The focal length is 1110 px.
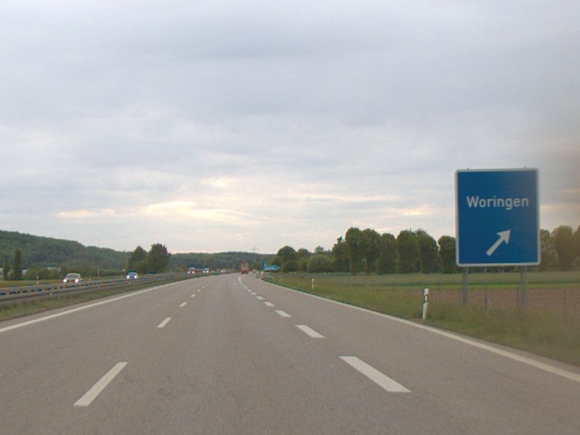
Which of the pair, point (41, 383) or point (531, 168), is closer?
point (41, 383)

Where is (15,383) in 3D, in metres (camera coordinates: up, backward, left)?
(-2.17, -14.99, 3.78)

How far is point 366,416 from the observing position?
11.9 m

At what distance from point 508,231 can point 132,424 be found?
91.7 ft

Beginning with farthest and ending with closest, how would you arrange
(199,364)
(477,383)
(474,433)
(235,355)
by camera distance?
(235,355), (199,364), (477,383), (474,433)

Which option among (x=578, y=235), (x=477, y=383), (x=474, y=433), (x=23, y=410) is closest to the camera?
(x=474, y=433)

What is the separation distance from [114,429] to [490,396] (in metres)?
5.36

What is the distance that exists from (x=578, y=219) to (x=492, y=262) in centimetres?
308

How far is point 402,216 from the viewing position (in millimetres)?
38167

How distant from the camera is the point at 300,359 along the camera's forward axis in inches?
770

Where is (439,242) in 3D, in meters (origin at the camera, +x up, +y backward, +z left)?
(-0.83, -37.76, -5.05)

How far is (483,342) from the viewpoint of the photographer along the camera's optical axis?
82.1 feet

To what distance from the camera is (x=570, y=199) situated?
37.5 meters

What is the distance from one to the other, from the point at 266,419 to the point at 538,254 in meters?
27.4

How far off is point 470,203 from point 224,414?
2661cm

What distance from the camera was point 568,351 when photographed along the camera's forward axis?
2038 cm

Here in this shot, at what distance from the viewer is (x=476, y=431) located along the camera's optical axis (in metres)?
10.8

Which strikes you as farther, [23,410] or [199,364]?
[199,364]

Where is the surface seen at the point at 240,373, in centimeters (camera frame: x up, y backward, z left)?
(-227, -1686, 75)

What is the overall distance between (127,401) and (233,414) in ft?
5.93

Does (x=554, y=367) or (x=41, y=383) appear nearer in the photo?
(x=41, y=383)

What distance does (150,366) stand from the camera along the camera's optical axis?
17939 mm

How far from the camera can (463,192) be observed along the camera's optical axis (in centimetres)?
3757
